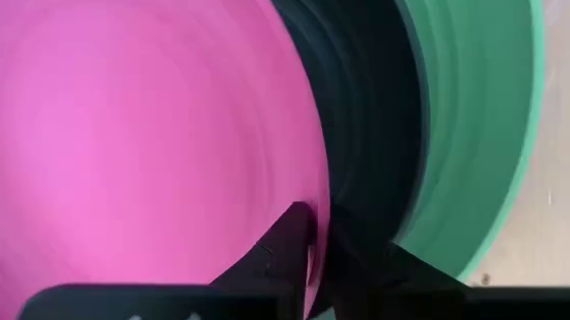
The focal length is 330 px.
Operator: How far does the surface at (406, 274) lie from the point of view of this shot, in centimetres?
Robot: Estimated at 6.0cm.
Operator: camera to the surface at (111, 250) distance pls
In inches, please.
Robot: It's about 6.4in away.
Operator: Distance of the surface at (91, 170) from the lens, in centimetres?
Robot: About 15.6cm.
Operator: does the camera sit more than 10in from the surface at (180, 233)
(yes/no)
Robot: No.
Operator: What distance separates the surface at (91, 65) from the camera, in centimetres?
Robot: It's 14.3cm away.
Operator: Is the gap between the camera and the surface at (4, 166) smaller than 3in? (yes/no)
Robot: No.
